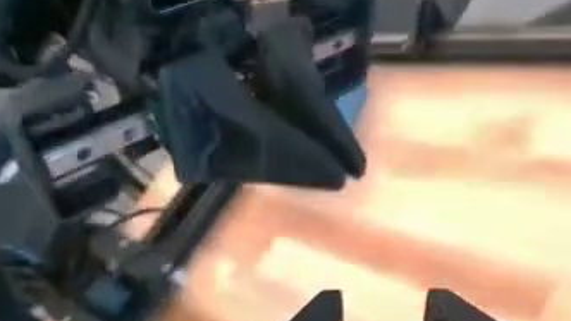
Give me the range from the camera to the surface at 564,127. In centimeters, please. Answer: 42.3 centimeters
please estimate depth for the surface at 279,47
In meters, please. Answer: 0.248 meters
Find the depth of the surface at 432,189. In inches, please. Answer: 18.3 inches
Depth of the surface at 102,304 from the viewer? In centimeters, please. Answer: 55.3 centimeters
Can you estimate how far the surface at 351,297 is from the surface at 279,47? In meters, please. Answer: 0.255 meters
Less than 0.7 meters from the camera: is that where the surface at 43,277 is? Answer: yes
